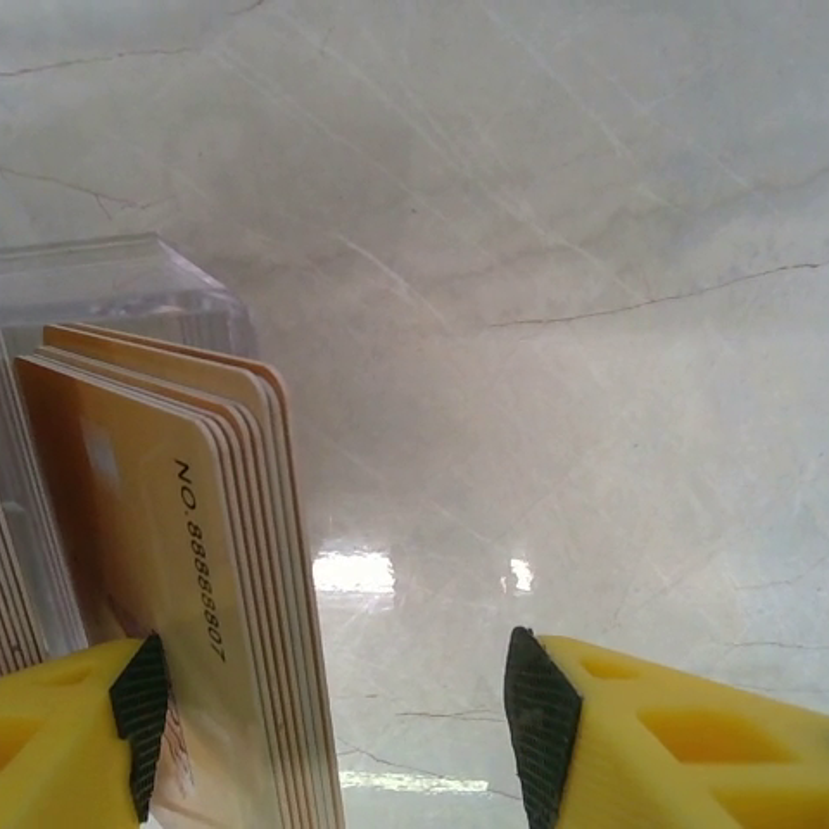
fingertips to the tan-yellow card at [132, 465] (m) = left 0.025, up 0.031, forward 0.003
